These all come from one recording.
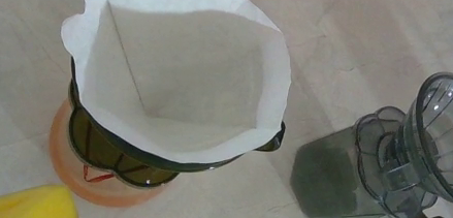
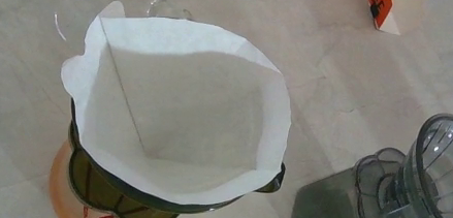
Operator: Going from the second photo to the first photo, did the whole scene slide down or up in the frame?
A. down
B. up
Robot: B
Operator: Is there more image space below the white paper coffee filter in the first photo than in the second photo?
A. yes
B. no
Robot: A
